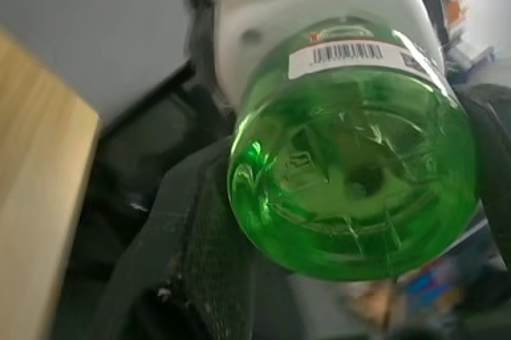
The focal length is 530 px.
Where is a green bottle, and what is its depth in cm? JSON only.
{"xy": [353, 165], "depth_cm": 9.1}
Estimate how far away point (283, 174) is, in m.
0.090
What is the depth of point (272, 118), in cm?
8.7
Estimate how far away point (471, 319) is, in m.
0.060
